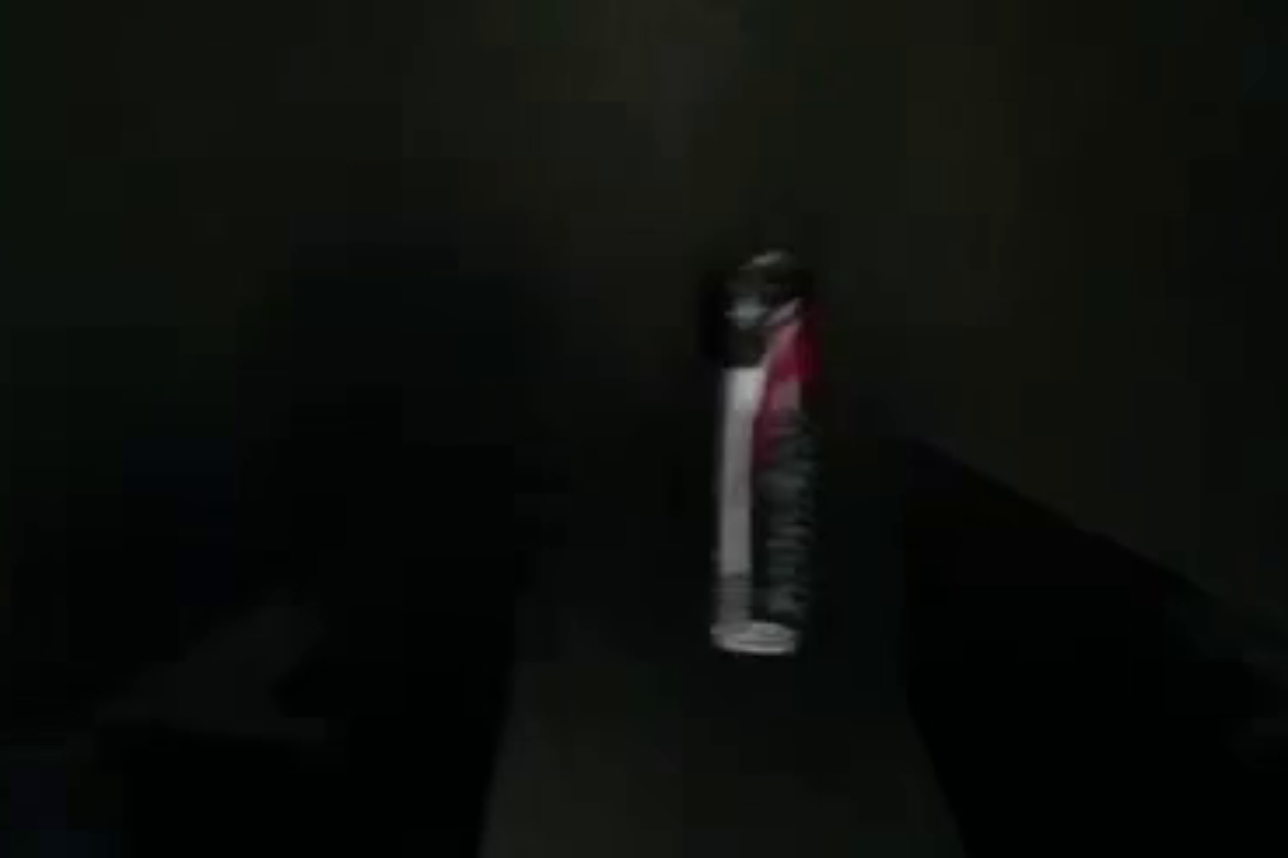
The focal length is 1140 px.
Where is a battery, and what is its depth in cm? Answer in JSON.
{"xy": [768, 460], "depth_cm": 13.3}
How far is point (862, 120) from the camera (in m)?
0.140
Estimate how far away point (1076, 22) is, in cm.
14.4
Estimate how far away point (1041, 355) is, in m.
0.141
